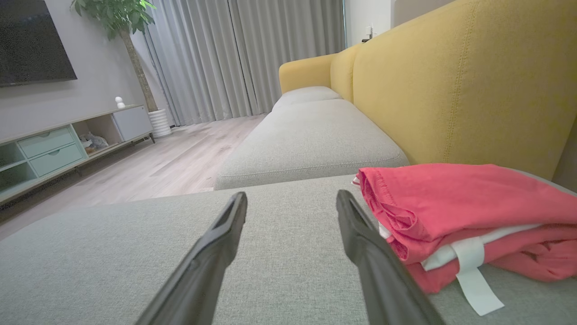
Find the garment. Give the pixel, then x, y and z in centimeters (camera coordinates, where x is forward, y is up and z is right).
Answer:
(450,202), at (20.5, -2.1, 15.1)

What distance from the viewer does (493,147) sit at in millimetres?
479

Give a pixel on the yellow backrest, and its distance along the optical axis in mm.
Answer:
(450, 81), 465 mm

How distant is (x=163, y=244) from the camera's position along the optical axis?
0.963 ft

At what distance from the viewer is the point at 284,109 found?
130.0cm

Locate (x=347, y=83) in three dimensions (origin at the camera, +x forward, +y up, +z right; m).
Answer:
(1.557, 0.682, 0.414)

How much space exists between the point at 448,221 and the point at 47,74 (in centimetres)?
300.0

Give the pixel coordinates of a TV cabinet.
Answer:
(67, 139)

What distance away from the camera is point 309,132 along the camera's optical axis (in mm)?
750

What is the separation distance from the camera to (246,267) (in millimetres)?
236

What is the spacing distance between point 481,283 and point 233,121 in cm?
352.8

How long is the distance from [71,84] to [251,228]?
3035mm

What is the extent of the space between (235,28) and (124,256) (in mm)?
3693

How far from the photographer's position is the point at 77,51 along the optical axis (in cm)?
222.0

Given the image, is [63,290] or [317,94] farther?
[317,94]

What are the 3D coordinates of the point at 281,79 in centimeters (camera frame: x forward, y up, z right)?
(272.4, 123.6, -9.7)

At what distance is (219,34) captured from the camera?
318.9 cm

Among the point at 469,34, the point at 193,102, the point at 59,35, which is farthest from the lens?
the point at 193,102

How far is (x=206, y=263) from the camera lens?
69mm

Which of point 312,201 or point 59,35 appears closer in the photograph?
point 312,201
